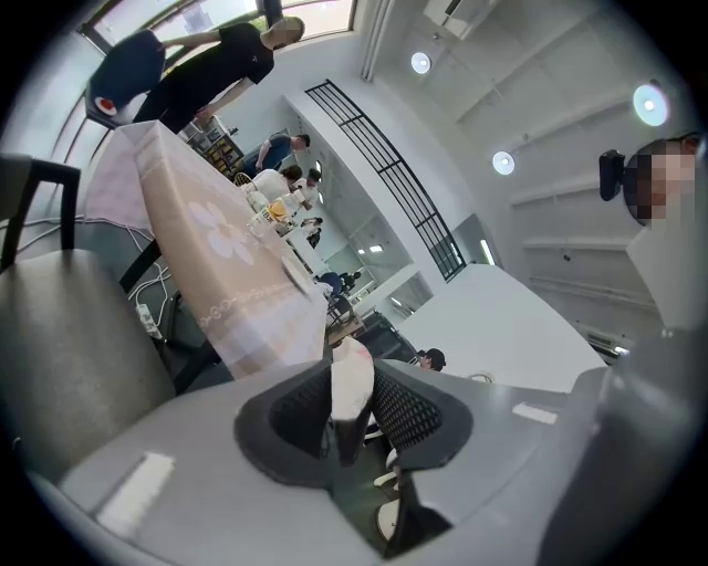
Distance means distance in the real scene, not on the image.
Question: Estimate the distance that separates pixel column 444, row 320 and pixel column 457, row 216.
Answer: Straight line: 271.4 cm.

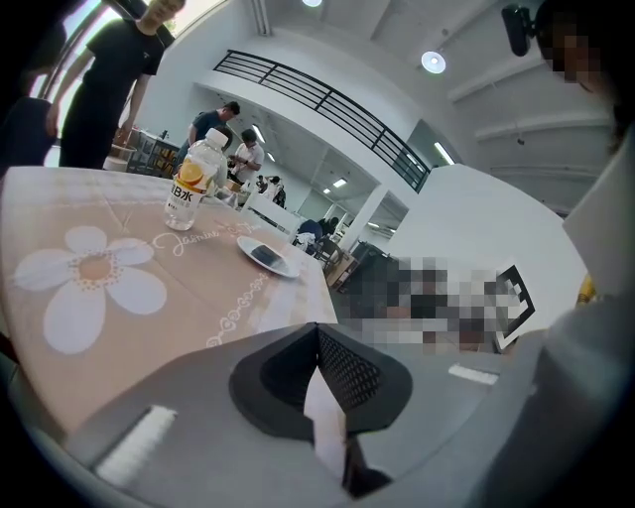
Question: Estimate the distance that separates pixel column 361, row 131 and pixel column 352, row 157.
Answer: Straight line: 76.3 cm.

